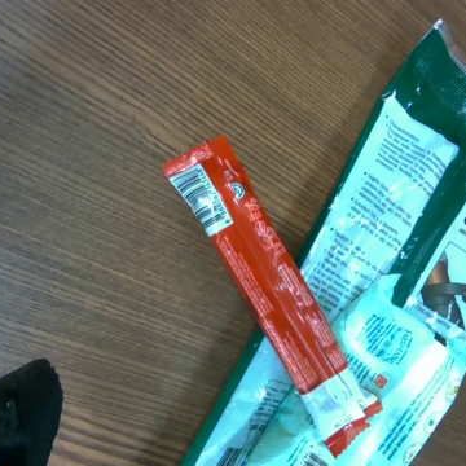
If you were moving the green plastic glove pack instead, would you move it left or right, as the camera sees it, to put it dead centre? left
If this photo were rotated 360 degrees, which side would the green plastic glove pack be on, right or left? right
